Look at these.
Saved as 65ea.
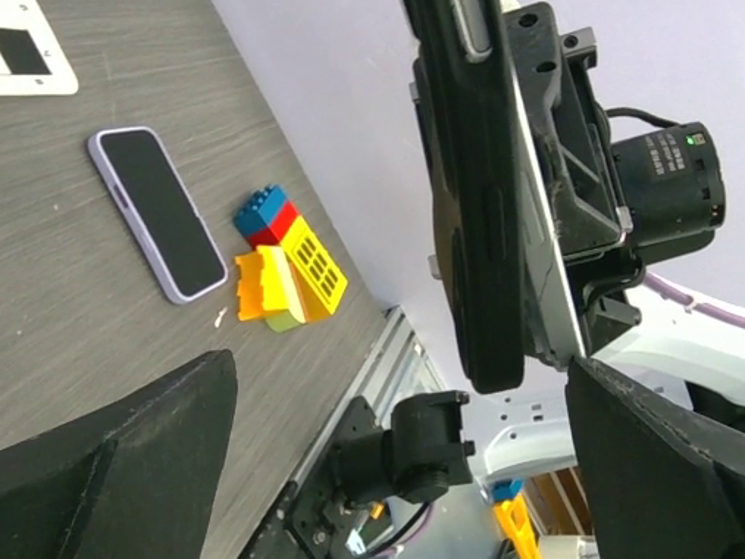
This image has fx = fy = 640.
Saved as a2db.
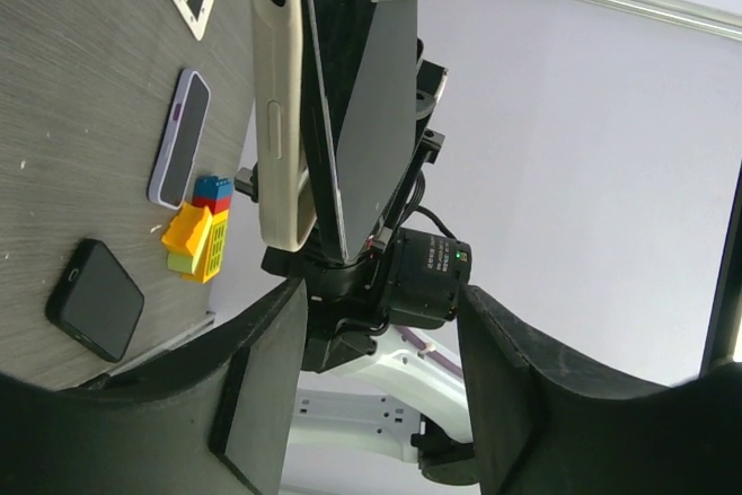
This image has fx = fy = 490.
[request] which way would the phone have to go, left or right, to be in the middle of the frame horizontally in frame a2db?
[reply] right
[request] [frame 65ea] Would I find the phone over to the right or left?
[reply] left
